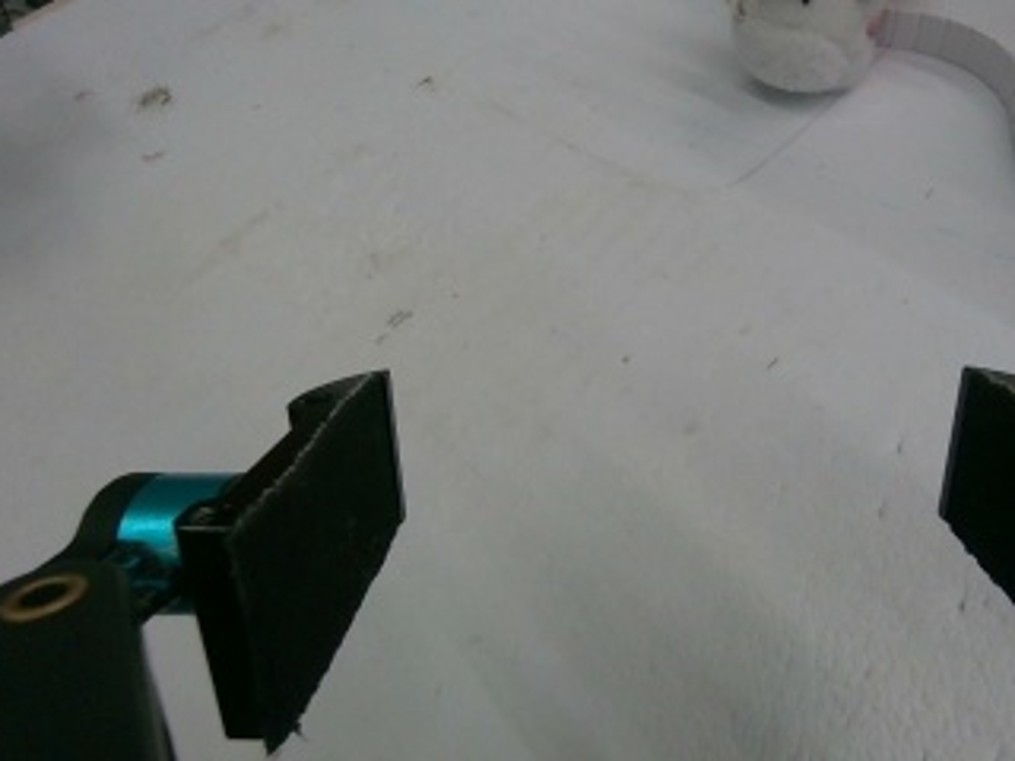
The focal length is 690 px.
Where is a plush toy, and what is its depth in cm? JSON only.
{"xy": [804, 39], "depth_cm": 23.9}
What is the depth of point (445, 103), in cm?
30.6
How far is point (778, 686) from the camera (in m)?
0.155
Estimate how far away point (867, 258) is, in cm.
22.0
